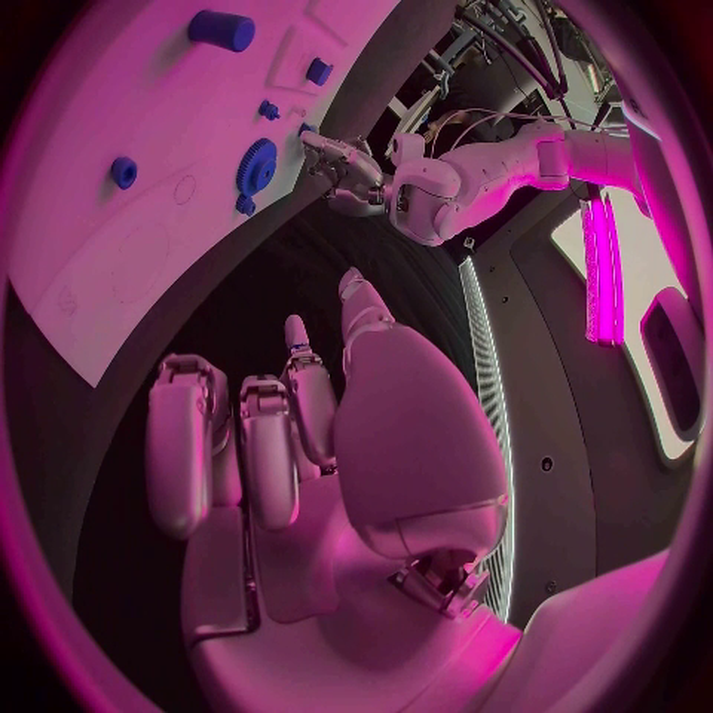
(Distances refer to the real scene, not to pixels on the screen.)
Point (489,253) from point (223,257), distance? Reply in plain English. In the real scene, point (489,253) and point (223,257) are separated by 279 centimetres, point to point.
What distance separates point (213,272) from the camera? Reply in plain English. From the lens, point (213,272) is about 26 centimetres away.
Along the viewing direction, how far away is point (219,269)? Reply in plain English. The camera sees point (219,269) at a depth of 28 centimetres.
